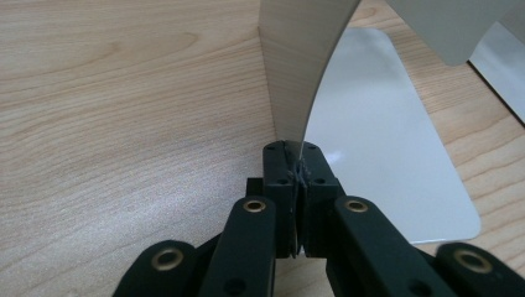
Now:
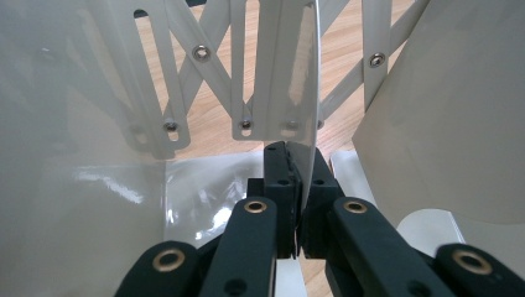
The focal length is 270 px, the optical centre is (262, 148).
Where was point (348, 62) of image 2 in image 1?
out of view
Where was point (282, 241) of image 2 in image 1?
on the gripper
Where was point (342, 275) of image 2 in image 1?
on the gripper
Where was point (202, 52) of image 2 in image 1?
out of view
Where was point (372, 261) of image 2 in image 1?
on the gripper
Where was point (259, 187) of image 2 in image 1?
on the gripper
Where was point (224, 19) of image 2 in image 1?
out of view
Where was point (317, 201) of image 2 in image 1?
on the gripper
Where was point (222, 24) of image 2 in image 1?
out of view
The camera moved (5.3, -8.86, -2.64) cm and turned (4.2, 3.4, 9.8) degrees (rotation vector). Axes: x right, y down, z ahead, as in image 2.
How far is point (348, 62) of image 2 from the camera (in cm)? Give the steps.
In image 1: out of view, so can't triangulate
Depth by eye ≈ 31.4 cm
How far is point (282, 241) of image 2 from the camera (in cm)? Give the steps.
In image 1: it moves with the camera, so can't triangulate
Depth by eye ≈ 7.9 cm
